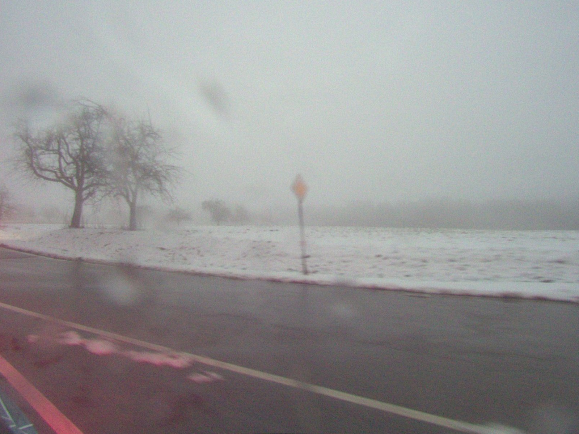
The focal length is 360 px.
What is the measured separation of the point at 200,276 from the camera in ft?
34.9

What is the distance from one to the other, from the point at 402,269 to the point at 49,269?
1144cm

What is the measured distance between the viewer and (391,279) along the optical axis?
34.9 ft

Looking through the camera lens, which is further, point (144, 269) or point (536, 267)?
point (144, 269)

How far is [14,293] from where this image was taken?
7.77 meters

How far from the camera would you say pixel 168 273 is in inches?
444

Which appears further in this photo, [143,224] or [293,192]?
[143,224]

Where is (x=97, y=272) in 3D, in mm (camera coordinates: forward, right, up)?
(11295, -6073, -1713)

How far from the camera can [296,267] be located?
12.3 metres

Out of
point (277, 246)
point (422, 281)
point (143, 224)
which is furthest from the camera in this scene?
point (143, 224)

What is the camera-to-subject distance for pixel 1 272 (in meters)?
11.1

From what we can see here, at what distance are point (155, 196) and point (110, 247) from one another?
4.90 m

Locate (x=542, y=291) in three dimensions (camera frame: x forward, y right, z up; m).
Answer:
(7.25, 5.00, -1.44)

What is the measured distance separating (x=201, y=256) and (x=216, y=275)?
4.67 meters

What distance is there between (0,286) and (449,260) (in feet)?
39.1

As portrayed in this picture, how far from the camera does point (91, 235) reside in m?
22.6

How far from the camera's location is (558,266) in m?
9.81

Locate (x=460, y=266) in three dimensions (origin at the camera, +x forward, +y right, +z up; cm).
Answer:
(1055, 494, -139)

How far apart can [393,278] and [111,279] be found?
8.01 meters

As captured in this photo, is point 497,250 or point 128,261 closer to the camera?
point 497,250

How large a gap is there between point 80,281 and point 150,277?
5.69 feet

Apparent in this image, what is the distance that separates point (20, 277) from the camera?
33.2ft

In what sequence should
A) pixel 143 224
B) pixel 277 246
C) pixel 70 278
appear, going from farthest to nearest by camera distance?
1. pixel 143 224
2. pixel 277 246
3. pixel 70 278
